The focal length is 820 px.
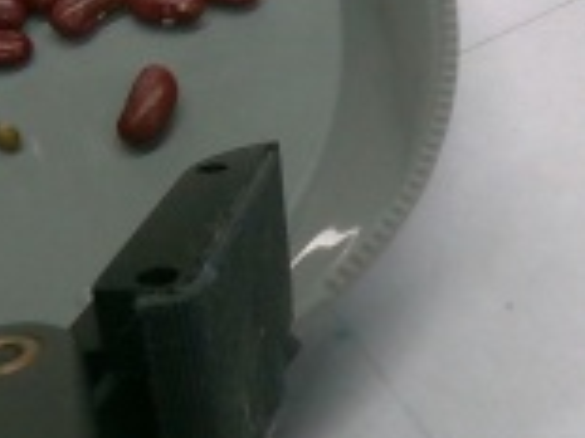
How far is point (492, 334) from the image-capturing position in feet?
0.499

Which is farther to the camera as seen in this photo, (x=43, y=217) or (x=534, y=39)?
(x=534, y=39)

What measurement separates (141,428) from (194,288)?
0.049ft

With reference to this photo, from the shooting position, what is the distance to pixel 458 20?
7.52 inches

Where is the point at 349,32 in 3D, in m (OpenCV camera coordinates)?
(0.013, -0.041, 0.187)

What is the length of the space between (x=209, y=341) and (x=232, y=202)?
0.81 inches

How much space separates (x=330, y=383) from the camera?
0.148 m

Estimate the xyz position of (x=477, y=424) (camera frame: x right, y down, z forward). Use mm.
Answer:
(33, 37, 144)

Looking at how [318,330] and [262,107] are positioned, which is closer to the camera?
[318,330]

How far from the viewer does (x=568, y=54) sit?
0.187 m

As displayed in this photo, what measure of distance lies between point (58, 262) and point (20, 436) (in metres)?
0.093

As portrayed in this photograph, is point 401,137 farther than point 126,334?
Yes

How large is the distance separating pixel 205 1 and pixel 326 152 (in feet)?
0.148

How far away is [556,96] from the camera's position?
0.181m

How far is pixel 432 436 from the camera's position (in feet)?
0.469

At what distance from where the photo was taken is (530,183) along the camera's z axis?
169 mm

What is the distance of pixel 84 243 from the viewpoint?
0.161 m
